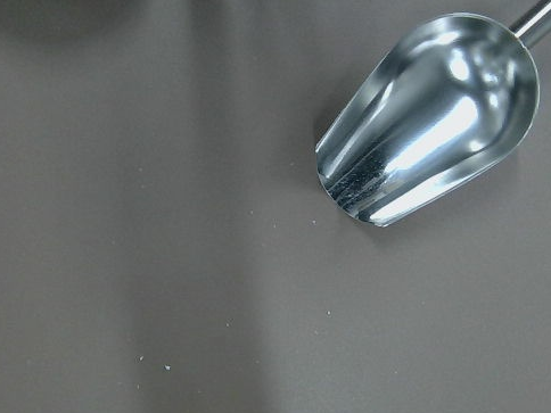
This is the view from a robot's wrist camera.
<question>what depth is the spot at x=289, y=22 at
(in centimeters) Return JSON.</question>
<answer>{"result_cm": 36.3}</answer>
<question>Can you measure the spot at x=289, y=22 to the metal scoop at x=429, y=117? (in centimeters) Return JSON.</question>
<answer>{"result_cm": 11.7}</answer>
<question>How far is the metal scoop at x=429, y=117 from where the picture was taken? (in centimeters) Return JSON.</question>
<answer>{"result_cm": 33.4}</answer>
<question>Please tell me the depth of the spot at x=477, y=180 as seen from the camera. (in centimeters) Return JSON.</question>
<answer>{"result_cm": 35.3}</answer>
<question>Has the spot at x=44, y=366 got more than 60 cm of space between it and the camera? Return JSON.</question>
<answer>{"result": false}</answer>
